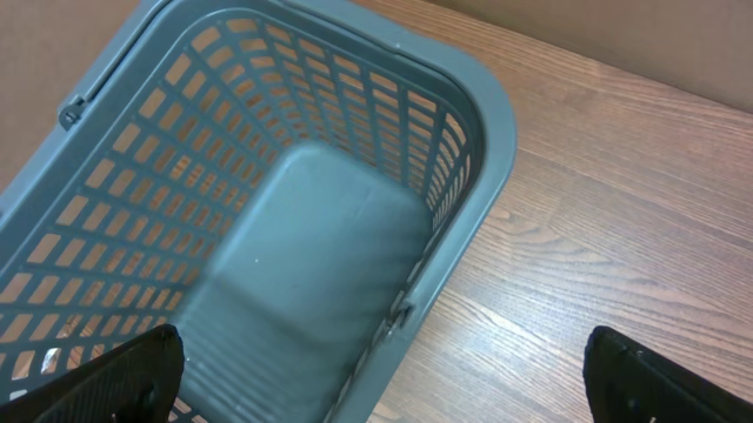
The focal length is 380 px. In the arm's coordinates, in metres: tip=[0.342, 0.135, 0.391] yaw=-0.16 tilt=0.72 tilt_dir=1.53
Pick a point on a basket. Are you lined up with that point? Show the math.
Basket: at (244, 101)
Going straight down, the gripper lands at: (397, 328)
Error right in the image: about -0.161 m
Error up in the image: about 0.215 m
Image right, in the arm's axes = (cos(yaw), sin(yaw)) = (cos(-0.16), sin(-0.16)) = (0.987, -0.159)
Image up, in the arm's axes = (-sin(yaw), cos(yaw)) = (0.159, 0.987)
Move = error right * image right + error up * image up = -0.161 * (0.987, -0.159) + 0.215 * (0.159, 0.987) = (-0.125, 0.238) m
Target = tip + move = (0.342, 0.135) + (-0.125, 0.238) = (0.217, 0.373) m
Distance to move = sqrt((-0.125)^2 + 0.238^2) = 0.269 m
Lined up (within 0.02 m)? 0.269 >= 0.02, so no
